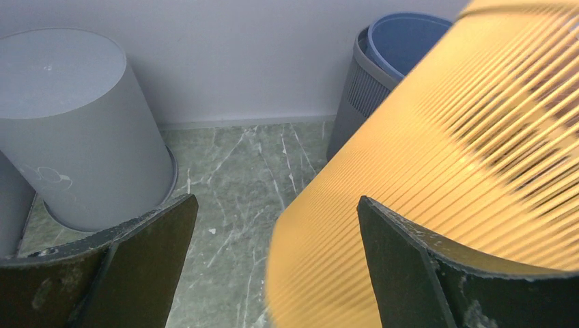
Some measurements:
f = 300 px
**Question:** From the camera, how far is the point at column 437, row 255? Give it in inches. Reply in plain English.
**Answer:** In camera coordinates, the point at column 437, row 255 has a depth of 2.9 in.

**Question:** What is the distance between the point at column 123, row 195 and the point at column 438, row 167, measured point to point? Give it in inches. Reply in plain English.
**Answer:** A straight line from the point at column 123, row 195 to the point at column 438, row 167 would be 19.1 in long.

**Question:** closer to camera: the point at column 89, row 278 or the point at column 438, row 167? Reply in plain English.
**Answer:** Of the point at column 89, row 278 and the point at column 438, row 167, the shallower in depth is the point at column 89, row 278.

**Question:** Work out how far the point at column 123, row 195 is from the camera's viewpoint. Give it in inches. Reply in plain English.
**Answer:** The image puts the point at column 123, row 195 at a depth of 19.6 in.

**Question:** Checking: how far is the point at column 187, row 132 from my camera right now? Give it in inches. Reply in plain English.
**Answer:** The z-distance from the camera to the point at column 187, row 132 is 27.7 in.

